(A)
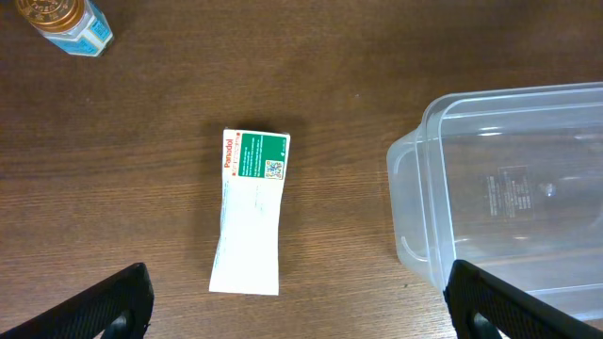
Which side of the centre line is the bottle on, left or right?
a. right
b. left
b.
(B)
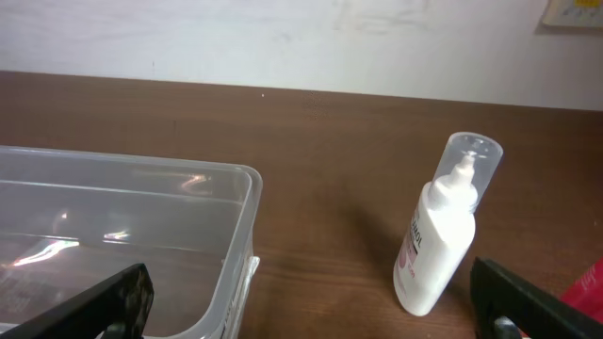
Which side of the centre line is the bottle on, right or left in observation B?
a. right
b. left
a.
